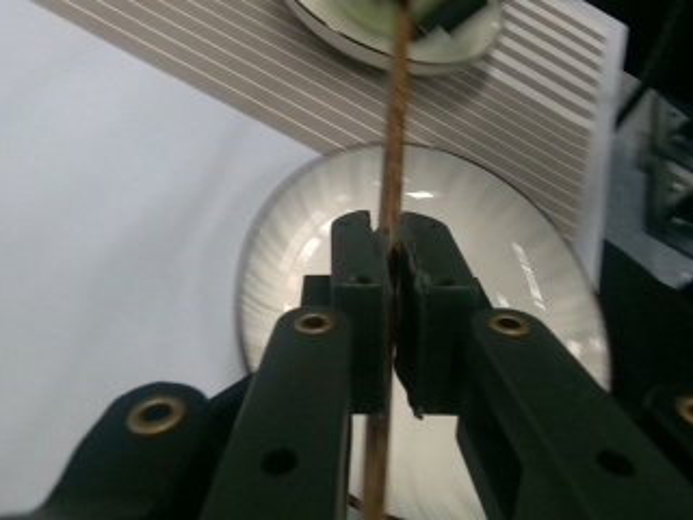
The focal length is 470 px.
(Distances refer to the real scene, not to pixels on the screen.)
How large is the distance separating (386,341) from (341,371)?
23 mm

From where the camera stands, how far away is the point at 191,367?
21.1 centimetres

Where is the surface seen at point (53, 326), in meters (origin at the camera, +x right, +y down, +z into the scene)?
(-0.126, 0.028, 0.203)

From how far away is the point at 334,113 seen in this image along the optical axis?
299 millimetres

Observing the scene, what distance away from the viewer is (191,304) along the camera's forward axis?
0.733 ft

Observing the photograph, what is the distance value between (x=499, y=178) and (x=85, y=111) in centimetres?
22.7

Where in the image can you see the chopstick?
[395, 107]

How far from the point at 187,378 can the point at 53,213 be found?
0.103 m

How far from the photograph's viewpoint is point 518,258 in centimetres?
26.2

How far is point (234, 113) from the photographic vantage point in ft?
0.913

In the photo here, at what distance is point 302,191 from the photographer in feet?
0.741

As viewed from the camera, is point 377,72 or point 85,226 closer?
point 85,226

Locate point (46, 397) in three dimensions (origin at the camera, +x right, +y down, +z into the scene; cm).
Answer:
(-12.2, 5.6, 19.1)

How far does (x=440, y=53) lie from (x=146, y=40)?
0.195 m

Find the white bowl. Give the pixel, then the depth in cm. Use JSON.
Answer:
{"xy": [486, 213], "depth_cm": 26.5}

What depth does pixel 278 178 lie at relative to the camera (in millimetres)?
267

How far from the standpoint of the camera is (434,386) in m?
0.088

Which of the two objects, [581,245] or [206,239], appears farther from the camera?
[581,245]

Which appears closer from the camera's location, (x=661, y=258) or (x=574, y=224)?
(x=574, y=224)
